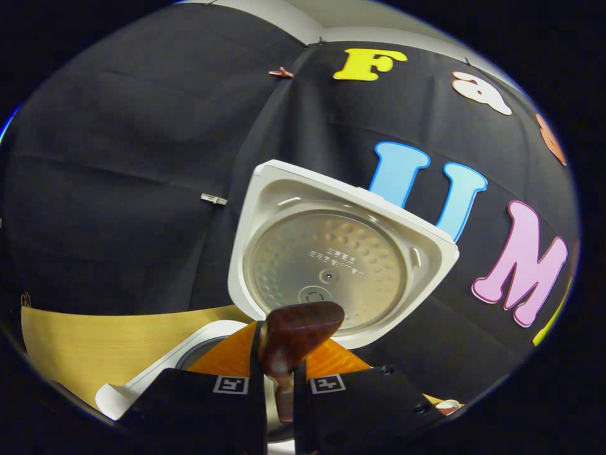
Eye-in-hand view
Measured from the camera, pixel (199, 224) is 76.5 cm away.
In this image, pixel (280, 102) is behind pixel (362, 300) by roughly 38.3 cm.
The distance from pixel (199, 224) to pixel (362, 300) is 75.2 cm.
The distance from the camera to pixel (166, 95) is 49.6 cm.
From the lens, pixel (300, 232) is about 22.1 cm away.
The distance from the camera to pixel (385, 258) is 20.2 cm.
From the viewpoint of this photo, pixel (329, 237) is 21.4 cm away.
